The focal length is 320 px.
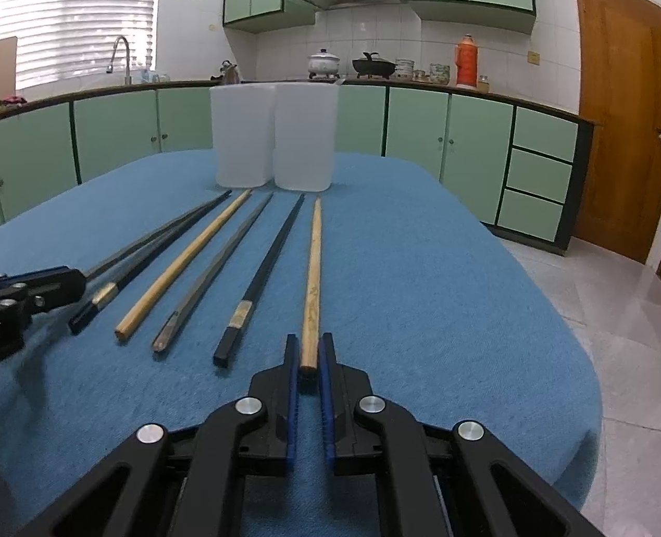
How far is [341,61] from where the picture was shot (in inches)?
83.64

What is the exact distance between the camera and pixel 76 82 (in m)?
1.198

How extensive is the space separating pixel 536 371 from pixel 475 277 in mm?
86

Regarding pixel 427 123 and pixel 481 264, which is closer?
pixel 481 264

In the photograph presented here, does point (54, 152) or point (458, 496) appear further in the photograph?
point (54, 152)

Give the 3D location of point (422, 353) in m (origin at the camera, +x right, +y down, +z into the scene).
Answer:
(0.041, 0.038, 0.135)

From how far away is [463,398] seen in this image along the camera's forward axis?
0.370ft

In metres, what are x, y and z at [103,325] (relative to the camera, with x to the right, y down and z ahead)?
(-0.114, 0.030, 0.130)

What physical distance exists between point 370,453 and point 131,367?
0.343 feet

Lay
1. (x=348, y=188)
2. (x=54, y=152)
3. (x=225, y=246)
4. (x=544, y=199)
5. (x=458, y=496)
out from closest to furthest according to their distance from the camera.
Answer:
(x=458, y=496)
(x=225, y=246)
(x=348, y=188)
(x=54, y=152)
(x=544, y=199)

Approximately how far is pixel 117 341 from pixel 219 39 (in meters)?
2.794

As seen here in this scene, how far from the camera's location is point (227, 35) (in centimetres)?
206.4

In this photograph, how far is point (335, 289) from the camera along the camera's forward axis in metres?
0.177

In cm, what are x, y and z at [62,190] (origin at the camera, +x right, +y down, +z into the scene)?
(-120.9, -35.2, 104.3)

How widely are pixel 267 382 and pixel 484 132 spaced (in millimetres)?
1762

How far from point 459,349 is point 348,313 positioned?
5.8 centimetres

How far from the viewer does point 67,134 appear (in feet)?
3.173

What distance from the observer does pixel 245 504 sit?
0.073m

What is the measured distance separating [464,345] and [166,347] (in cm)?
13.5

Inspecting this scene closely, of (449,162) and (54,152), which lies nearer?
(54,152)

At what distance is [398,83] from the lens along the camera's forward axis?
1.547 meters

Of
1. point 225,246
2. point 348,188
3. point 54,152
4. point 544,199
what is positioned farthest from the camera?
point 544,199

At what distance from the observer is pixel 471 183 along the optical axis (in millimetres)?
1605
